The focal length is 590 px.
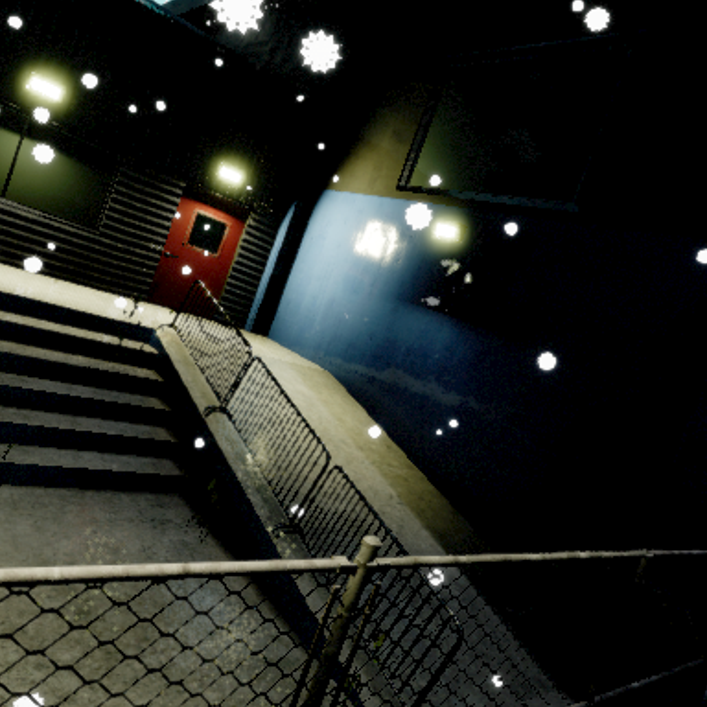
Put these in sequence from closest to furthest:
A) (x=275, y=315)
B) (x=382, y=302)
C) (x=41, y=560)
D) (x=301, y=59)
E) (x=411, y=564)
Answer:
(x=411, y=564)
(x=41, y=560)
(x=382, y=302)
(x=275, y=315)
(x=301, y=59)

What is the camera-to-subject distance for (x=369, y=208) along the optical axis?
11546mm

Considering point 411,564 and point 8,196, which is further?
point 8,196

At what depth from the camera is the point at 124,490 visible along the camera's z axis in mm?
6926

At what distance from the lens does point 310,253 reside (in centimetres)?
1275

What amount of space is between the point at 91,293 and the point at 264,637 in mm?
7379

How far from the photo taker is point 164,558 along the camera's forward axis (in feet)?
19.1

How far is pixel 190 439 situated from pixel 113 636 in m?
3.20

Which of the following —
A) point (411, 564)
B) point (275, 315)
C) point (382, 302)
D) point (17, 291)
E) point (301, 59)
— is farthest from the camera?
point (301, 59)

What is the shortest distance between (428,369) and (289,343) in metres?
4.02

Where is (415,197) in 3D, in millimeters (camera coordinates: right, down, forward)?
(1143, -2858, 10605)

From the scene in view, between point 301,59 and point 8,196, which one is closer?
point 8,196

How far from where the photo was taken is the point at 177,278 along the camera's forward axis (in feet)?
39.5

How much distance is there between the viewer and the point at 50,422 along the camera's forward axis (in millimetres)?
6862

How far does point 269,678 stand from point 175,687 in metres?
0.75

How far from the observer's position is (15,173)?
9.96m

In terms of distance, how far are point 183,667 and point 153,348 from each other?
542cm

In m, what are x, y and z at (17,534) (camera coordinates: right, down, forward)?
(-2.95, 1.58, 5.38)

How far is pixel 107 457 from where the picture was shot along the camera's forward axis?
7.08m

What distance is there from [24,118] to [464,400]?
27.8 feet

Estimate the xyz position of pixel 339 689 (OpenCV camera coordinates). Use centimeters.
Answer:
(-5, 123, 220)

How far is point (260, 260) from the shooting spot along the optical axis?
12.9 metres

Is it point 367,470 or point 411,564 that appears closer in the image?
point 411,564
